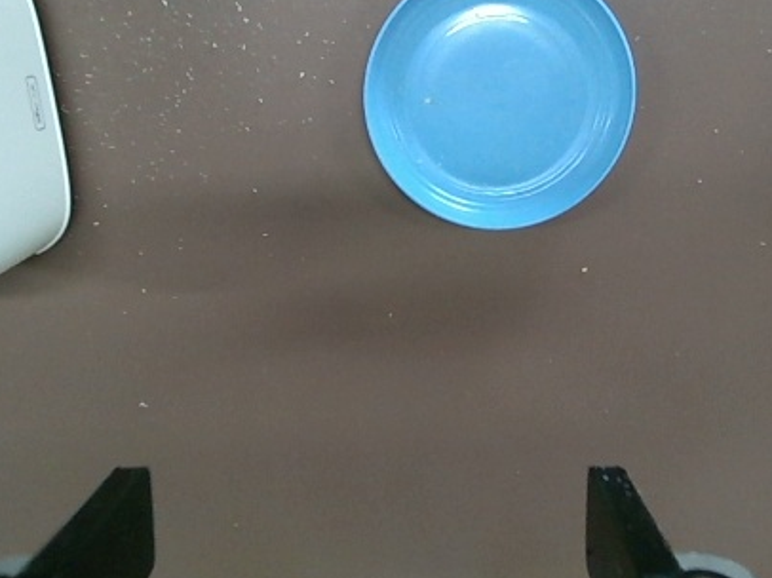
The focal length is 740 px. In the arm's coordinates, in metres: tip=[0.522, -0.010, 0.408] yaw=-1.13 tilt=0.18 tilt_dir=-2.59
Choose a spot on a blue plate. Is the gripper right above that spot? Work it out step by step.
Blue plate: at (499, 73)
Going straight down, the gripper lands at: (394, 146)
Gap right in the picture ≈ 0.079 m
Gap up in the picture ≈ 0.052 m
Picture right, in the arm's axes = (cos(yaw), sin(yaw)) = (cos(-1.13), sin(-1.13)) = (0.427, -0.904)
Picture up, in the arm's axes = (-sin(yaw), cos(yaw)) = (0.904, 0.427)
Move = gap right × picture right + gap up × picture up = 0.079 × (0.427, -0.904) + 0.052 × (0.904, 0.427) = (0.081, -0.049) m
Goal = tip + move = (0.522, -0.010) + (0.081, -0.049) = (0.603, -0.059) m
Length of the move = √(0.081² + (-0.049)²) = 0.095 m
Lined up (within 0.02 m)? 0.095 ≥ 0.02, so no
